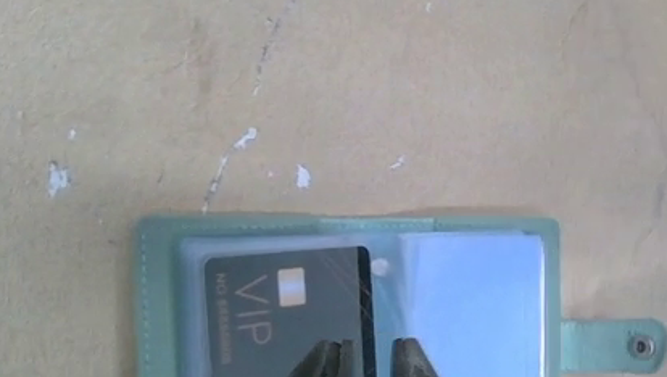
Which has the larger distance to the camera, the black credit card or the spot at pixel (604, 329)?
spot at pixel (604, 329)
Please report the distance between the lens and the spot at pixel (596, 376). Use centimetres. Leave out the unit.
28.6
